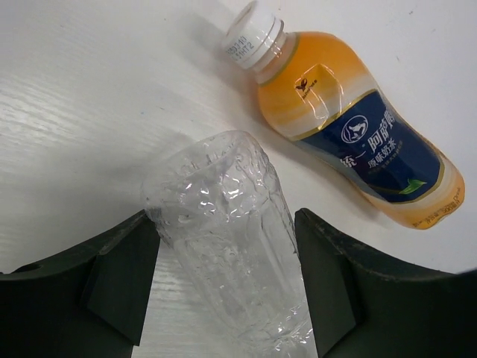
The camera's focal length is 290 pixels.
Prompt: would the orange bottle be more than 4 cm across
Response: Yes

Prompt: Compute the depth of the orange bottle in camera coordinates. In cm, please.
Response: 15.4

